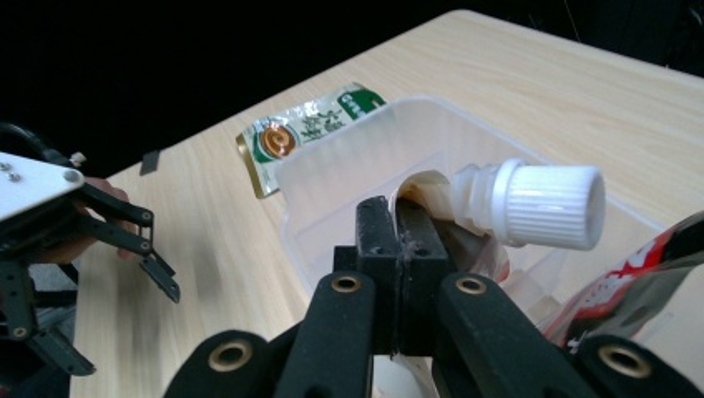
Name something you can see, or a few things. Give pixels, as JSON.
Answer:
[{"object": "spouted pouch", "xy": [498, 206]}]

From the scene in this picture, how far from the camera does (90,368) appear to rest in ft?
0.760

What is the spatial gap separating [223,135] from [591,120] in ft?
1.358

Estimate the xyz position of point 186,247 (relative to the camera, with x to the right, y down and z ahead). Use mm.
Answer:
(-158, 47, 344)

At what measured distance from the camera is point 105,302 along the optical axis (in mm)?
321

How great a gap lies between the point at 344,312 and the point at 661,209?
0.300 m

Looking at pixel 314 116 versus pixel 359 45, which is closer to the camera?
pixel 314 116

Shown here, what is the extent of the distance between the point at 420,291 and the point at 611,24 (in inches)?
56.31

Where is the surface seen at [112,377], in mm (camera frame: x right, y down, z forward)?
(-180, 134, 269)

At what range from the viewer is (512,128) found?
0.355m

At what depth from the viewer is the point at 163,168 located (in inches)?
17.66

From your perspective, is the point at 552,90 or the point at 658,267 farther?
the point at 552,90

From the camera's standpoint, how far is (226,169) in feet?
1.357

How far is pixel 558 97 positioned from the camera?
0.370 metres

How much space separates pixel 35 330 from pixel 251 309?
131 millimetres

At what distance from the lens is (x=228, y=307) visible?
0.287m

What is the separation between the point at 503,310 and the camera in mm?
62
